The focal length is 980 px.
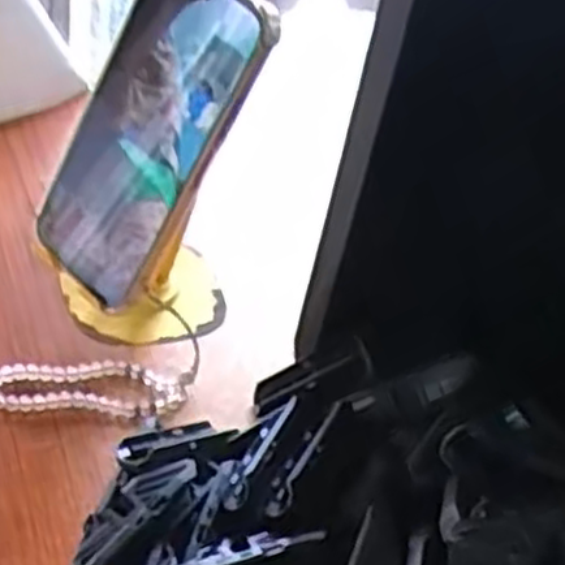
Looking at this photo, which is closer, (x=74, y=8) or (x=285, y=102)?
(x=74, y=8)

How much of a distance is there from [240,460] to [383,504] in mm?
70

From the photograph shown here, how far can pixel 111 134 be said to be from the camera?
51.2 cm

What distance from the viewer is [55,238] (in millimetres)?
537

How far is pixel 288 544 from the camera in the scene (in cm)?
39.7

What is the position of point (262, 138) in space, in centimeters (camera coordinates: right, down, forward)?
(-2.5, -16.5, 117.2)

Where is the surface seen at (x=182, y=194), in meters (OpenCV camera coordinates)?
(-0.048, -0.042, 0.477)

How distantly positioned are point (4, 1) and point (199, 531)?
15.37 inches

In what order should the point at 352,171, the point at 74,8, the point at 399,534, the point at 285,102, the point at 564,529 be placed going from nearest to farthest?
the point at 564,529 → the point at 399,534 → the point at 352,171 → the point at 74,8 → the point at 285,102

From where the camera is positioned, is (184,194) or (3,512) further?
(184,194)

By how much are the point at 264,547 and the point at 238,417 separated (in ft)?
0.398

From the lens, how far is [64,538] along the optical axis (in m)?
0.430

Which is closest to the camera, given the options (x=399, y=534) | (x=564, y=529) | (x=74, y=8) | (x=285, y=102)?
(x=564, y=529)

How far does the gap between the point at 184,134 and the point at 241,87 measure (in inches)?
1.47

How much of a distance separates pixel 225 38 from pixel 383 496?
0.223 meters

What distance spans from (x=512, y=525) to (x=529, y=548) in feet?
0.035

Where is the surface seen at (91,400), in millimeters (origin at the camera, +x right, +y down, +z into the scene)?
(-98, 60, 493)

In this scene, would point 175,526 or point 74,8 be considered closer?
point 175,526

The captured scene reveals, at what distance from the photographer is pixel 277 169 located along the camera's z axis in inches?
47.45

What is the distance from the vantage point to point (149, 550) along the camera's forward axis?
0.405 meters

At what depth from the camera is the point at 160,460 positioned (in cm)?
43.1

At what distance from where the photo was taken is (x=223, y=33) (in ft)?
1.548

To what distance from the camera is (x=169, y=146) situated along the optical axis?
48.4 centimetres
